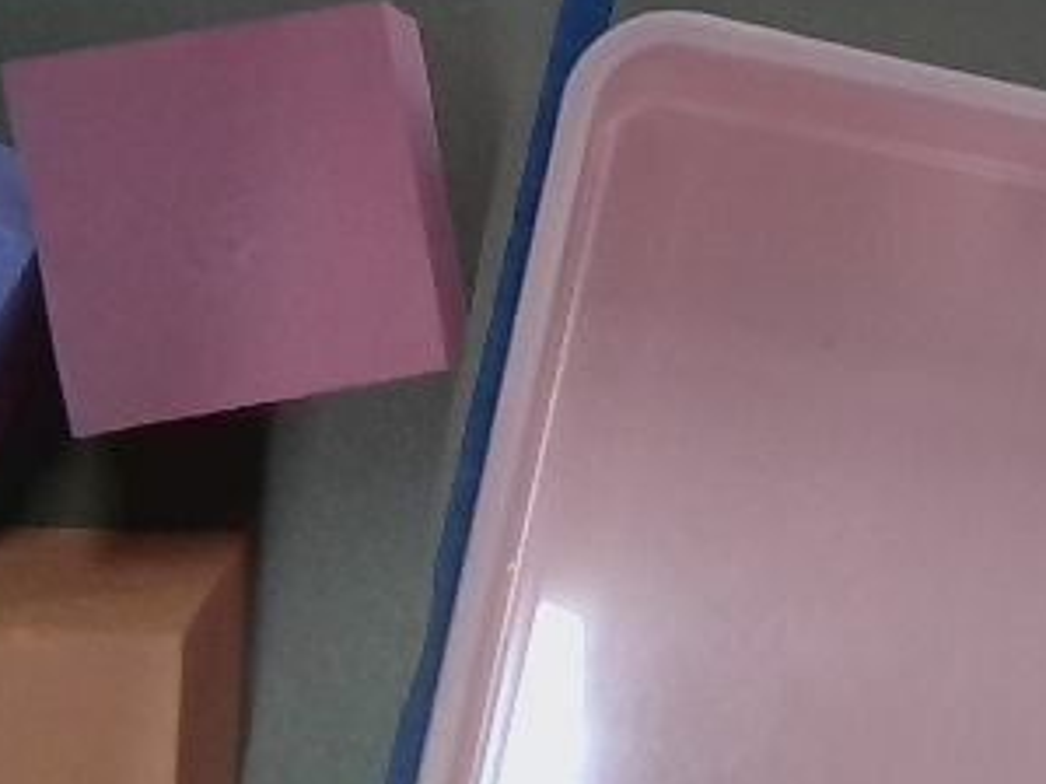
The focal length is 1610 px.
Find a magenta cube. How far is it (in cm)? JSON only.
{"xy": [236, 180], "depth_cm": 24.3}
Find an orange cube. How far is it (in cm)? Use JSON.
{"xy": [19, 701], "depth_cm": 25.1}
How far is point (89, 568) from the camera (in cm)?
28.3
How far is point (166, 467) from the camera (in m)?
0.307
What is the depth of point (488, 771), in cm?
31.7
